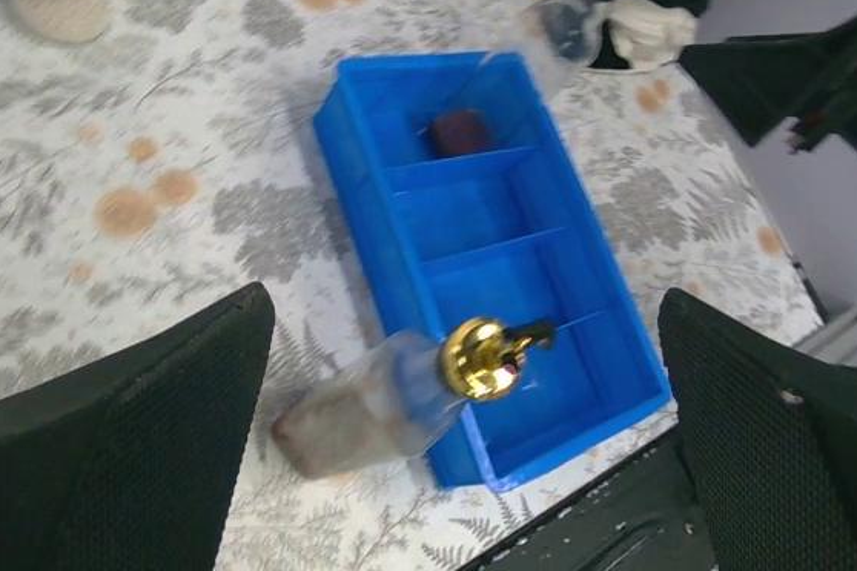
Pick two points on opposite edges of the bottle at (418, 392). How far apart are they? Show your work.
True size ≈ 5.4 cm
Edge pixels: (384, 341), (445, 432)
Apparent size = √((445 - 384)² + (432 - 341)²) = 110 px
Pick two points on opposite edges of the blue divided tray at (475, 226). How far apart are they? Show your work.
True size ≈ 34.6 cm
Edge pixels: (422, 56), (562, 462)
Apparent size = √((562 - 422)² + (462 - 56)²) = 429 px
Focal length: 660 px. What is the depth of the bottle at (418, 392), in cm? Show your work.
Distance = focal length · true size / apparent size = 660 · 5.4 / 110 = 32.4 cm
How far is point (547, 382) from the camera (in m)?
0.598
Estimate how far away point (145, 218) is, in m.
0.485
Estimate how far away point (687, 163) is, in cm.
82.9
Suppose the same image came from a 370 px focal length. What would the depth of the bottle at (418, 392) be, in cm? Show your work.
Distance = focal length · true size / apparent size = 370 · 5.4 / 110 = 18.2 cm
